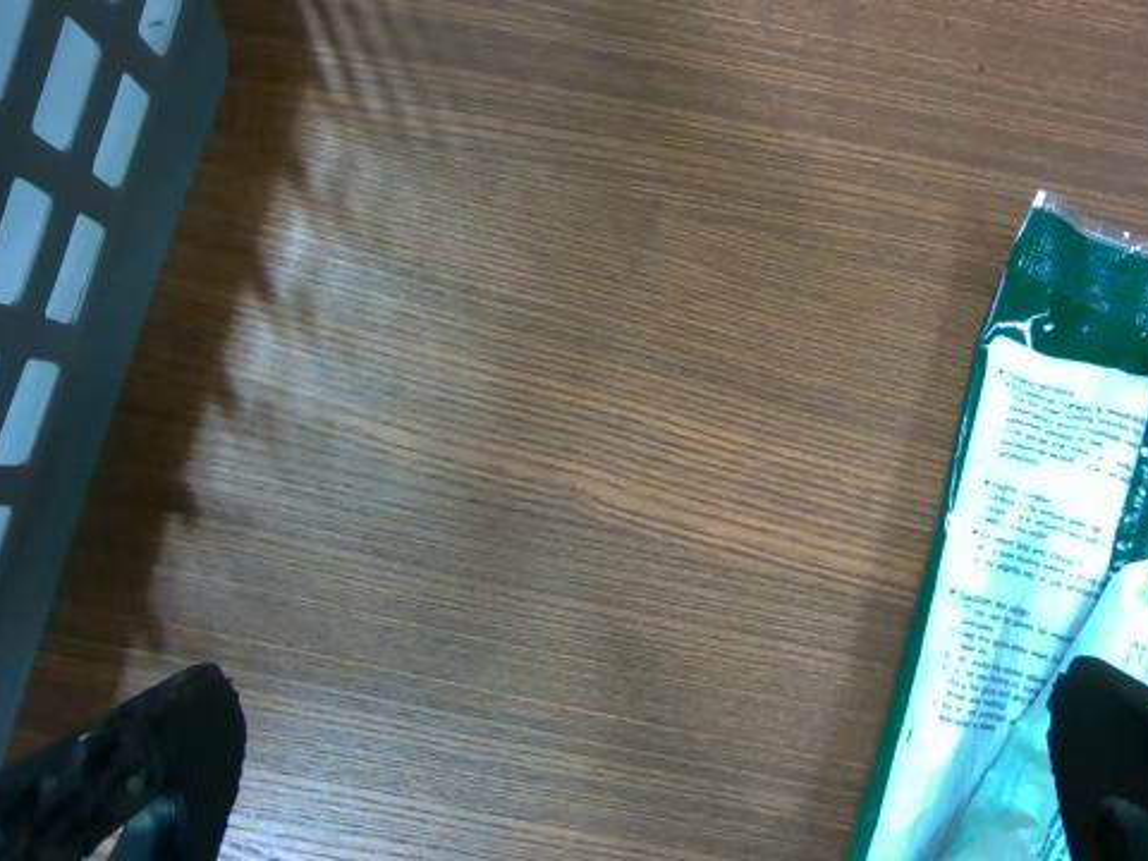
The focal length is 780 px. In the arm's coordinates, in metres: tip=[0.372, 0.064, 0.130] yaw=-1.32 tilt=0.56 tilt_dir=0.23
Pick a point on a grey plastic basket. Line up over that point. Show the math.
Grey plastic basket: at (49, 94)
Spot straight below the gripper: (638, 591)
Gap right in the picture ≈ -0.127 m
Gap up in the picture ≈ 0.112 m
Picture right, in the arm's axes = (cos(yaw), sin(yaw)) = (cos(-1.32), sin(-1.32)) = (0.248, -0.969)
Picture up, in the arm's axes = (-sin(yaw), cos(yaw)) = (0.969, 0.248)
Move = gap right × picture right + gap up × picture up = -0.127 × (0.248, -0.969) + 0.112 × (0.969, 0.248) = (0.077, 0.151) m
Goal = tip + move = (0.372, 0.064) + (0.077, 0.151) = (0.449, 0.215) m
Length of the move = √(0.077² + 0.151²) = 0.169 m
Lined up already (within 0.02 m)? 0.169 ≥ 0.02, so no
